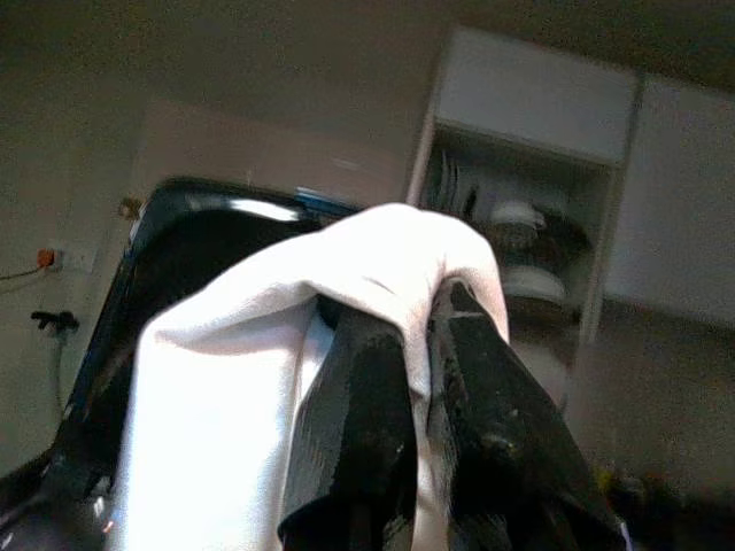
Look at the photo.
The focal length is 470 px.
### So how far away from us is the point at (x=440, y=388) in this picture? A rough figure will do.
71 mm

### Tell me the distance between the point at (x=190, y=418) and the point at (x=152, y=406). A rough figure will do.
7 mm

### Checking: how far is the point at (x=377, y=320) from my camera right now? A rough figure will do.
75 mm

